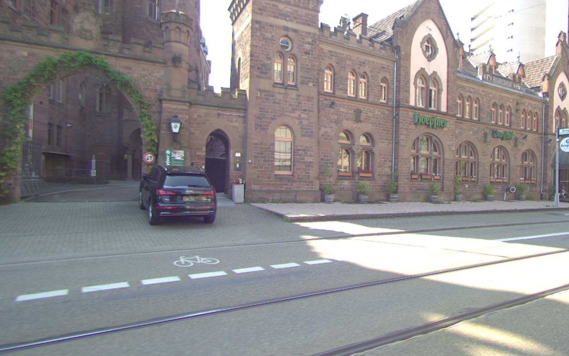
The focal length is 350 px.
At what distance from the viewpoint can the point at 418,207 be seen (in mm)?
16062

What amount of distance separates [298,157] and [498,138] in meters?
17.6

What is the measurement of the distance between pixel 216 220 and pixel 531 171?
28.1 meters

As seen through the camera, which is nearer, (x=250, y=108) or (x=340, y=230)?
(x=340, y=230)

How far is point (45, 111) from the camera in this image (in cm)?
2270

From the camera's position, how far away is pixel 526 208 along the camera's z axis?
1963 cm

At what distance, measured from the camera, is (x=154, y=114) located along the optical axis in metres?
14.5

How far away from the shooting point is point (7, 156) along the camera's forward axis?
497 inches

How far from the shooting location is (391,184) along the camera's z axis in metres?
19.2

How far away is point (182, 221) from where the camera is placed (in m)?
10.6

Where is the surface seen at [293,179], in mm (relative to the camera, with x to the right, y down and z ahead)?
(429, 89, 16425)

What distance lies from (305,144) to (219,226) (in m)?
7.76

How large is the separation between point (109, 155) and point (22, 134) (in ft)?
52.4

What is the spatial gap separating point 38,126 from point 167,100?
13.0m

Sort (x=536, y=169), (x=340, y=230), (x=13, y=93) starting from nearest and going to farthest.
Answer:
(x=340, y=230) → (x=13, y=93) → (x=536, y=169)

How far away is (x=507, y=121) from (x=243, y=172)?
71.6ft

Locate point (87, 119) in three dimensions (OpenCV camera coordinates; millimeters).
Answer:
(-15376, -4389, 27904)

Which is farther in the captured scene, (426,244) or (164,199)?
(164,199)

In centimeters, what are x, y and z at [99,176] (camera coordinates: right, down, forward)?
(-1326, -7, 2558)

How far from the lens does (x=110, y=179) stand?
25837 mm

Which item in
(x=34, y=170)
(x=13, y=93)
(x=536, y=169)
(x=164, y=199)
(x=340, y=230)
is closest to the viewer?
(x=164, y=199)

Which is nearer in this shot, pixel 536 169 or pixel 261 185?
pixel 261 185

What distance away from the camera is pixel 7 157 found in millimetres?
12568
